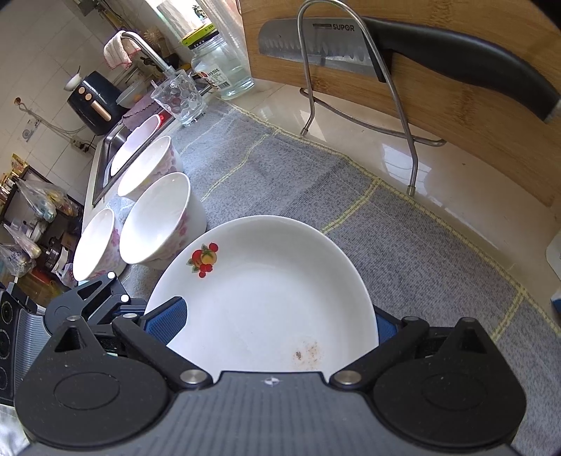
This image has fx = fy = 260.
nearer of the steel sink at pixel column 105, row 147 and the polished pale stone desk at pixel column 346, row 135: the polished pale stone desk
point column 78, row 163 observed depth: 155 cm
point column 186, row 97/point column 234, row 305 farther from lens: point column 186, row 97
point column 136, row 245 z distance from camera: 26 cm
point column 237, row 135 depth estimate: 34 cm
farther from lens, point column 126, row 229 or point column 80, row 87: point column 80, row 87
